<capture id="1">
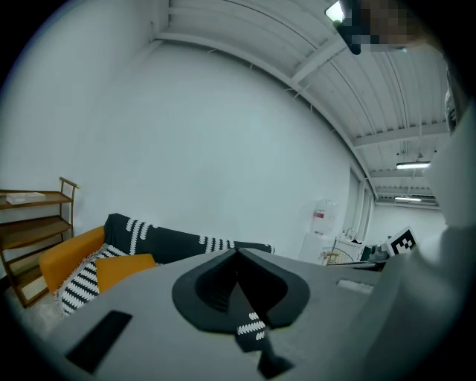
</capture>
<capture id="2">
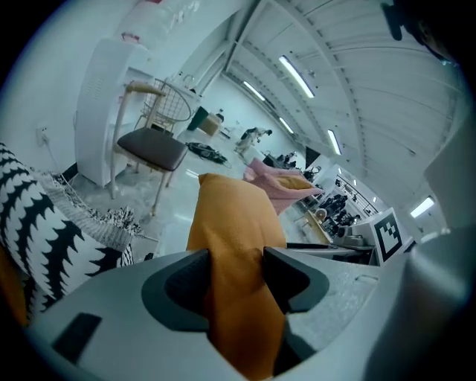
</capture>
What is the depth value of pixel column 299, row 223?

Roughly 2.835 metres

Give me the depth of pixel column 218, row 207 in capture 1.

Roughly 0.977 metres

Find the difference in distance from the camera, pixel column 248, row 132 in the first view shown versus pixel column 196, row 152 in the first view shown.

Roughly 0.159 metres

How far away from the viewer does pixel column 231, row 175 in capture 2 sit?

Roughly 2.058 metres

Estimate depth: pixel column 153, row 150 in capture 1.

Roughly 0.783 metres

